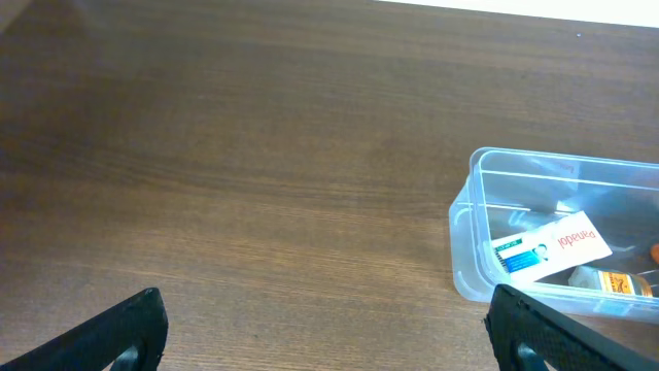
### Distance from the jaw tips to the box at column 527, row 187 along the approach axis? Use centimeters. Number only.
24.8

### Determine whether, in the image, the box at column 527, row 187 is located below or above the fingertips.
above

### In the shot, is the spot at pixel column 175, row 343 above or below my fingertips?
below

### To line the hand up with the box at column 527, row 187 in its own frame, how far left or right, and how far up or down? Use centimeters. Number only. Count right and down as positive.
[+21.0, +8.5]

